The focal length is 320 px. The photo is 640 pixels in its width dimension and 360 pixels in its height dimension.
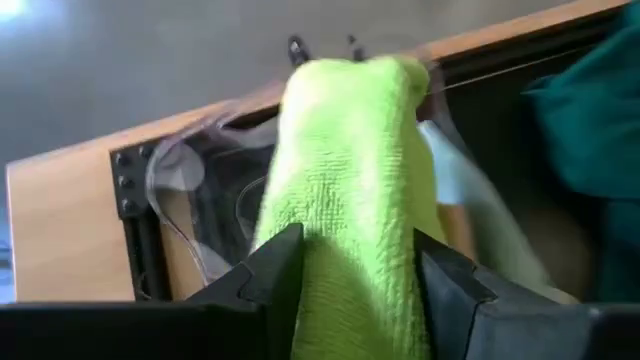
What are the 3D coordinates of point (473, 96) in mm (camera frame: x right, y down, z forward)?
(138, -79, 294)

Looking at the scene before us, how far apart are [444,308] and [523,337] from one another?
0.024m

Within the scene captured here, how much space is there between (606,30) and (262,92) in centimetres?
31.7

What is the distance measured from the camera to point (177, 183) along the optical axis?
286 millimetres

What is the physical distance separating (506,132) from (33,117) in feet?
1.501

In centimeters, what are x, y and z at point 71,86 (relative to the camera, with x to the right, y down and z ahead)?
(-25.9, -10.0, 33.1)

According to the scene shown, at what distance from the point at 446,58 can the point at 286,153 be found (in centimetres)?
23.3

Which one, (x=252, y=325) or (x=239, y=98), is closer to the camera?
(x=252, y=325)

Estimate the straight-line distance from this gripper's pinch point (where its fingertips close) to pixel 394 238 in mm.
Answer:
23

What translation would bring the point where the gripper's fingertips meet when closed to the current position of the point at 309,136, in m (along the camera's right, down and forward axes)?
(-0.015, -0.036, 0.008)

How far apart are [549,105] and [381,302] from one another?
250 mm

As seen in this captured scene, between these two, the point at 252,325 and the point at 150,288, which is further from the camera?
the point at 150,288

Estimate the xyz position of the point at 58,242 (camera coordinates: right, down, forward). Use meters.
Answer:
(-0.238, 0.054, 0.289)

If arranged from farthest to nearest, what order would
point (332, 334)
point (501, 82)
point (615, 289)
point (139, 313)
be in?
point (501, 82) → point (615, 289) → point (332, 334) → point (139, 313)

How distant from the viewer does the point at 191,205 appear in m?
0.284

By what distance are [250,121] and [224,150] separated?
0.036m

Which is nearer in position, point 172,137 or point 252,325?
point 252,325

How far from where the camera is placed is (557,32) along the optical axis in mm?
293

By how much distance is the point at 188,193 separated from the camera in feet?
0.936

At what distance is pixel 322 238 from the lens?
0.322ft

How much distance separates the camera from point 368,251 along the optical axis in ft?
0.296

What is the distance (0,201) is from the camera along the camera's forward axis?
315 mm

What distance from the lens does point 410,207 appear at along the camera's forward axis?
0.315ft

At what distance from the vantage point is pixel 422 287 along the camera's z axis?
0.267 feet

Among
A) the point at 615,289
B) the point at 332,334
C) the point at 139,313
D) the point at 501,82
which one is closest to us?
the point at 139,313

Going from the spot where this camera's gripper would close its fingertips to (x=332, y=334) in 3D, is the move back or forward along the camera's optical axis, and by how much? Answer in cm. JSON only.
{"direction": "back", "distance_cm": 2.4}

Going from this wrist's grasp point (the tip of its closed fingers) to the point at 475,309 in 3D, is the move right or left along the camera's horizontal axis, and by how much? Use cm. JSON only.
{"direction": "right", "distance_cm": 1.8}
